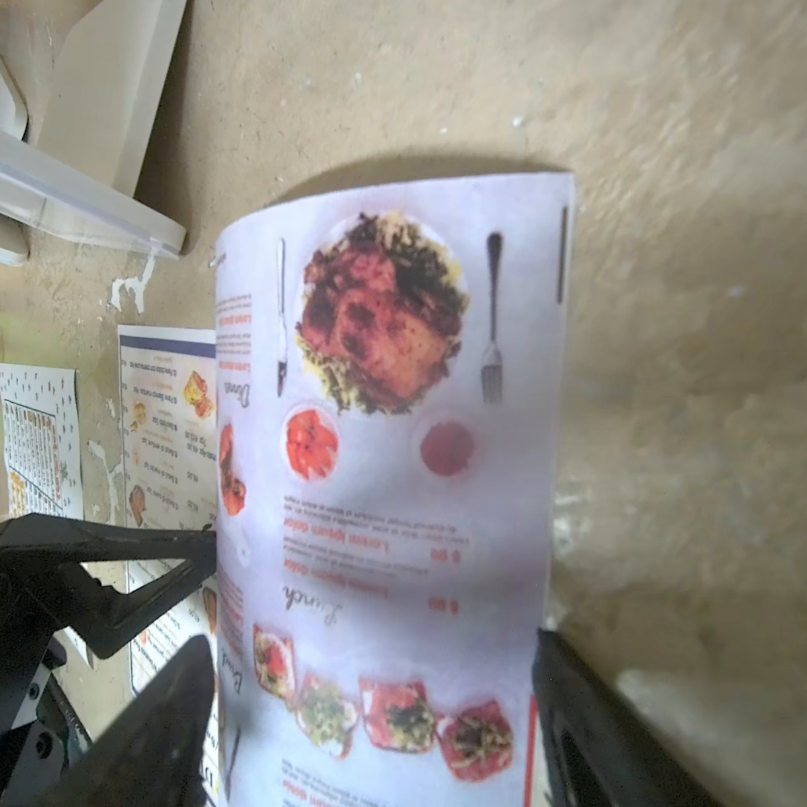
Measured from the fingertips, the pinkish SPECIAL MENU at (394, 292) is 73 mm away.
